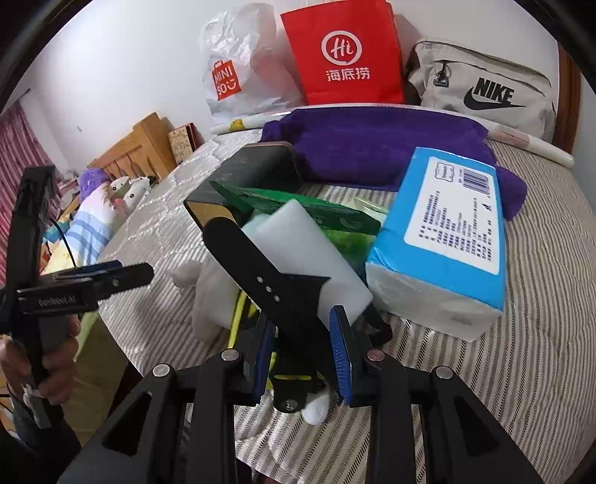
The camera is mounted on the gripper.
From where this photo was taken, how far away is the surface at (461, 180), in centimetres? approximately 14.7cm
i need the depth for the surface at (484, 156)
In centimetres, please. approximately 20.5cm
Estimate the camera's range to the surface at (175, 325). In centimetres, please. approximately 19.8cm
Give me the range from the camera to the surface at (185, 309). In centimetres, please. approximately 20.9cm
